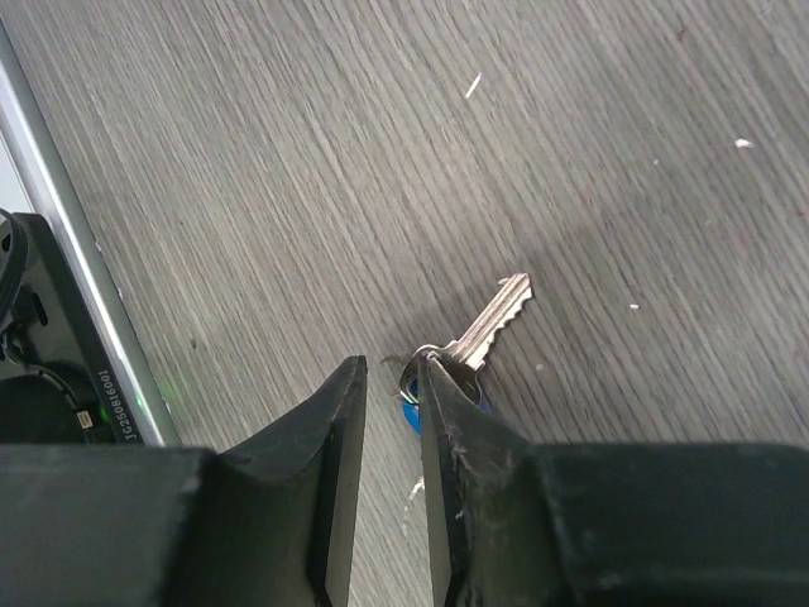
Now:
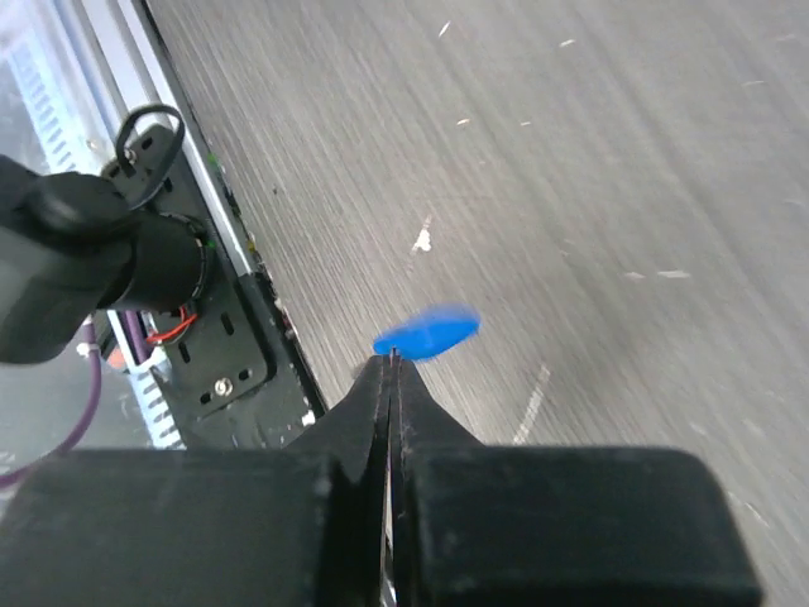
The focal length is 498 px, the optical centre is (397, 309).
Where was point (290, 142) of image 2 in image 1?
[210, 267]
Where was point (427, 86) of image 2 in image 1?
[439, 202]
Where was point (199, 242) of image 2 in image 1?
[85, 416]
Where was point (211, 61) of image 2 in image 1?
[89, 109]
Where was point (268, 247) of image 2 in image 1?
[190, 429]
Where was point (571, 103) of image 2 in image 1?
[741, 281]
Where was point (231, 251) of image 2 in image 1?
[140, 422]
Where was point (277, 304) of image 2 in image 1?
hidden
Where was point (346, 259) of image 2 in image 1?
hidden
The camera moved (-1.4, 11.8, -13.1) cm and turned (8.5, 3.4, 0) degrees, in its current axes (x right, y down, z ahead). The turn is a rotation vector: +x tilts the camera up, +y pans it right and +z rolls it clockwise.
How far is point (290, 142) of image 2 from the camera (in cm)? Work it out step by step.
Same point in image 1: (210, 267)
Lens distortion: small
With the camera's turn undone = (210, 267) rotated by (-8.5, -3.4, 0) degrees = (176, 341)
Shift in y = 341 - 142 = 199 px
Pixels from centre = 341 - 309 = 32 px
Depth = (focal length * move down - pixels from centre * move ahead) / shift = (498 * 11.8 - 32 * (-13.1)) / 199 = (5876.4 - (-419.2)) / 199 = 6295.6 / 199 = 31.6 cm
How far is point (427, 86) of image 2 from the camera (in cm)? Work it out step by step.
Same point in image 1: (439, 202)
Lens distortion: small
With the camera's turn undone = (439, 202) rotated by (-8.5, -3.4, 0) degrees = (409, 278)
Shift in y = 278 - 86 = 192 px
Pixels from centre = 278 - 309 = -31 px
Depth = (focal length * move down - pixels from centre * move ahead) / shift = (498 * 11.8 - (-31) * (-13.1)) / 192 = (5876.4 - 406.1) / 192 = 5470.3 / 192 = 28.5 cm
